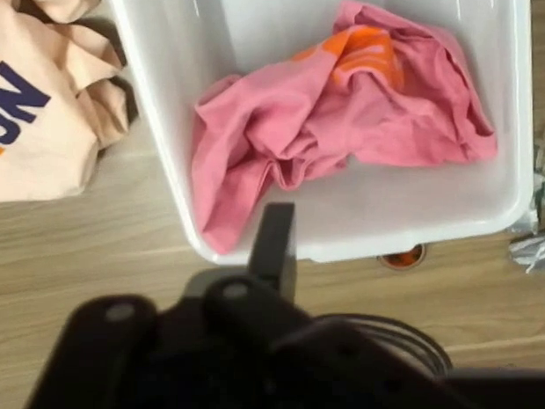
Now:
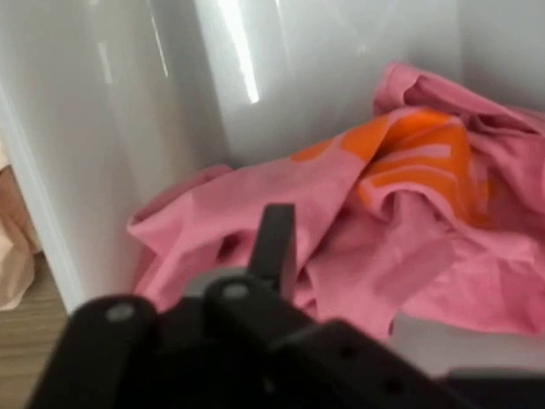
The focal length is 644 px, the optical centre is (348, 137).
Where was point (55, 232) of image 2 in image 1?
[156, 111]
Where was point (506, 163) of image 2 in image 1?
[414, 57]
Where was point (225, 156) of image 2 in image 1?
[233, 69]
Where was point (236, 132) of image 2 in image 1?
[241, 50]
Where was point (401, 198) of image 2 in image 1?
[358, 76]
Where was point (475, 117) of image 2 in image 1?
[394, 30]
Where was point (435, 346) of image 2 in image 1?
[377, 180]
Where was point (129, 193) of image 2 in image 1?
[185, 91]
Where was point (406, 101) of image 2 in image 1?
[355, 22]
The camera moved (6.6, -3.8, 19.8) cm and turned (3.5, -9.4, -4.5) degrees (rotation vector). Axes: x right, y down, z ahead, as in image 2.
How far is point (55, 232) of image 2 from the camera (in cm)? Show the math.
Same point in image 1: (156, 111)
Lens distortion: small
Corrected for the turn = (156, 111) rotated by (-3.5, 9.4, 4.5) degrees = (268, 140)
Shift in x = 268 - 55 = 213 px
Pixels from centre = 268 - 348 = -80 px
Depth = (focal length * move right - pixels from centre * move ahead) / shift = (644 * 6.6 - (-80) * 19.8) / 213 = (4250.4 - (-1584)) / 213 = 5834.4 / 213 = 27.4 cm
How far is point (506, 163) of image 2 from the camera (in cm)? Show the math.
Same point in image 1: (414, 57)
Lens distortion: small
Corrected for the turn = (414, 57) rotated by (-3.5, 9.4, 4.5) degrees = (528, 105)
Shift in y = 105 - 163 = -58 px
Pixels from centre = 105 - 137 = -32 px
Depth = (focal length * move down - pixels from centre * move ahead) / shift = (644 * (-3.8) - (-32) * 19.8) / (-58) = (-2447.2 - (-633.6)) / (-58) = -1813.6 / (-58) = 31.3 cm
